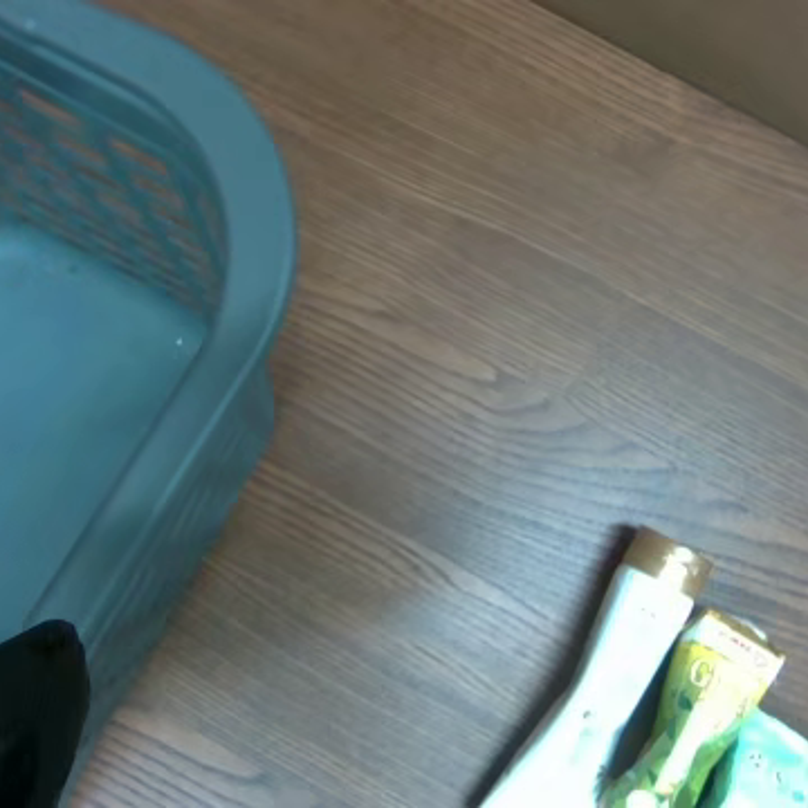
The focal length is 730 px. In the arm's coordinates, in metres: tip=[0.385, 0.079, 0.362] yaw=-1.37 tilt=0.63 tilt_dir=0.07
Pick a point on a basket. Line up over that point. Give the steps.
Basket: at (37, 147)
Spot straight below the gripper: (396, 558)
Offset right in the picture ≈ -0.152 m
Offset up in the picture ≈ 0.170 m
Picture right, in the arm's axes = (cos(yaw), sin(yaw)) = (cos(-1.37), sin(-1.37)) = (0.199, -0.980)
Picture up, in the arm's axes = (-sin(yaw), cos(yaw)) = (0.980, 0.199)
Move = offset right × picture right + offset up × picture up = -0.152 × (0.199, -0.980) + 0.170 × (0.980, 0.199) = (0.136, 0.183) m
Goal = tip + move = (0.385, 0.079) + (0.136, 0.183) = (0.521, 0.262) m
Distance to move = √(0.136² + 0.183²) = 0.228 m
Lined up before moving (within 0.02 m)? 0.228 ≥ 0.02, so no
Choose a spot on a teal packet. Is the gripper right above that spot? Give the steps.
Teal packet: at (775, 773)
Spot straight below the gripper: (396, 558)
Offset right in the picture ≈ 0.224 m
Offset up in the picture ≈ -0.122 m
Picture right, in the arm's axes = (cos(yaw), sin(yaw)) = (cos(-1.37), sin(-1.37)) = (0.199, -0.980)
Picture up, in the arm's axes = (-sin(yaw), cos(yaw)) = (0.980, 0.199)
Move = offset right × picture right + offset up × picture up = 0.224 × (0.199, -0.980) + (-0.122) × (0.980, 0.199) = (-0.075, -0.244) m
Goal = tip + move = (0.385, 0.079) + (-0.075, -0.244) = (0.310, -0.165) m
Distance to move = √((-0.075)² + (-0.244)²) = 0.255 m
Lined up (within 0.02 m)? 0.255 ≥ 0.02, so no
